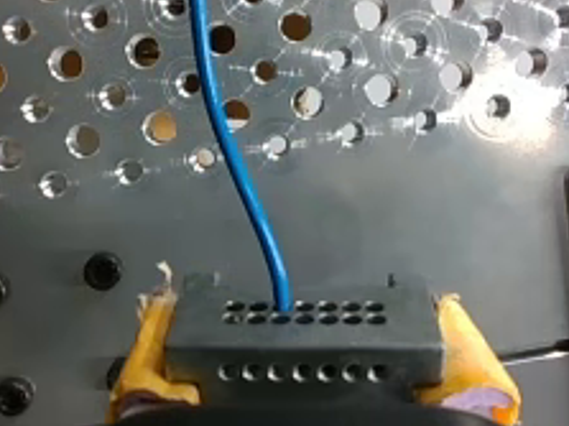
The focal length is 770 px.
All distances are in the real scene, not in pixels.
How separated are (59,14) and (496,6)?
0.11 metres

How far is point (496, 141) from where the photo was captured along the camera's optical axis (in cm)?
20.8

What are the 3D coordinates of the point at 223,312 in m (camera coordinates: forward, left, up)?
(0.117, 0.009, -0.015)

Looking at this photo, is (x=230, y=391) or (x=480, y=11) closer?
(x=230, y=391)

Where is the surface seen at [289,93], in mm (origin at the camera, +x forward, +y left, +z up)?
(203, -1, 32)

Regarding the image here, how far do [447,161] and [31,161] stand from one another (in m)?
0.11

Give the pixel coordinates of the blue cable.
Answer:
(225, 149)

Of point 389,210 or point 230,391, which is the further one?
point 389,210

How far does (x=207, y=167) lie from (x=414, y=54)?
0.06 m

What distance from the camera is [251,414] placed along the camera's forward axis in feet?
0.27

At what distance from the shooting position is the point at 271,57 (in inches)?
7.91

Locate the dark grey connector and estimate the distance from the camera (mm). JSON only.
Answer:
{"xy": [302, 335], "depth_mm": 112}

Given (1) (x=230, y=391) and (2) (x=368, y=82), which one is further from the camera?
(2) (x=368, y=82)

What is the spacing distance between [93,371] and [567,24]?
0.519 feet

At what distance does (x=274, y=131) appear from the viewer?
204 millimetres

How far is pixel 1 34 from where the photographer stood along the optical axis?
197 mm

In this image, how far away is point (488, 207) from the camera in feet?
0.69

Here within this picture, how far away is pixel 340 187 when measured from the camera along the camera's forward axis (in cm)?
20.7

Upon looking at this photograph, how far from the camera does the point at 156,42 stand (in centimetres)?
19.9
